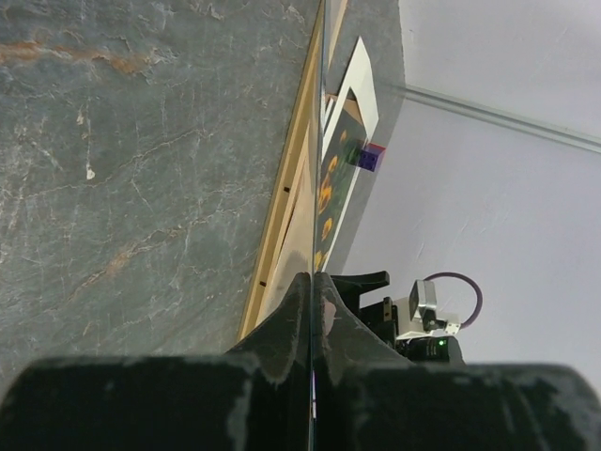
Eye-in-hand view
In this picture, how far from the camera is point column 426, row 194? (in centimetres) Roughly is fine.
About 101 centimetres.
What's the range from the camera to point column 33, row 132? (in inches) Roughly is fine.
I'd estimate 6 inches.
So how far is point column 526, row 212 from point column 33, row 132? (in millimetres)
I get 1022 millimetres.
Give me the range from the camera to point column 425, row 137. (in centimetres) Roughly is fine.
Approximately 101 centimetres.
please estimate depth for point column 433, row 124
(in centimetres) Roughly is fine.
It's roughly 101 centimetres from the lens.
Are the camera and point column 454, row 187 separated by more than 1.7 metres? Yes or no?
No.
